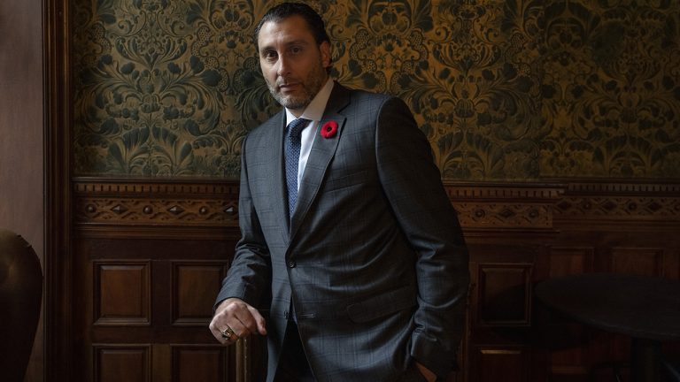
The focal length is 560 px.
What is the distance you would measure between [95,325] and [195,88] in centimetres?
95

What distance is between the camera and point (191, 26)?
2027 millimetres

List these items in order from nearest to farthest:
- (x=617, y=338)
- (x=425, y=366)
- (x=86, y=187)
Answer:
(x=425, y=366)
(x=86, y=187)
(x=617, y=338)

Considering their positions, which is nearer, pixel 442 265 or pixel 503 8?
pixel 442 265

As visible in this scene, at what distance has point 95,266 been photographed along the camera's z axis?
2072 mm

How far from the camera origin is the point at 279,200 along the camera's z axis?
1.53 meters

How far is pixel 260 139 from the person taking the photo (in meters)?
1.68

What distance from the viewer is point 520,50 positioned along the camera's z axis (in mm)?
2041

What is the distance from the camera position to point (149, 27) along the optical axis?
2023mm

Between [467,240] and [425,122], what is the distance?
47cm

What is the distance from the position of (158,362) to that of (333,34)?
137 centimetres

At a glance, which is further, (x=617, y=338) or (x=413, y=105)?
(x=617, y=338)

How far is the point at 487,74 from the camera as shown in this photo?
2.04 meters

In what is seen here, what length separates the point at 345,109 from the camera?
1.53 m

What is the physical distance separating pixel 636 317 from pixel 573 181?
2.64 ft

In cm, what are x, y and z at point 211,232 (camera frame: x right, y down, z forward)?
(-47, 15, 207)

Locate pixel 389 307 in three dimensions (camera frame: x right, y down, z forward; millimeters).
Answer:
(124, 295, 1427)

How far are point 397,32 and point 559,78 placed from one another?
0.78m

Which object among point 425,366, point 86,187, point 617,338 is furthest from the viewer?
point 617,338

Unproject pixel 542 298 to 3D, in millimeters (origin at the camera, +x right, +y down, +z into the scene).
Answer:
(658, 350, 1834)

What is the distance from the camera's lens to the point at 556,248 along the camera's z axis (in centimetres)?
240

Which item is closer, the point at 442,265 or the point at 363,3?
the point at 442,265

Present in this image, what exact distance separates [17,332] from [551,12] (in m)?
2.20
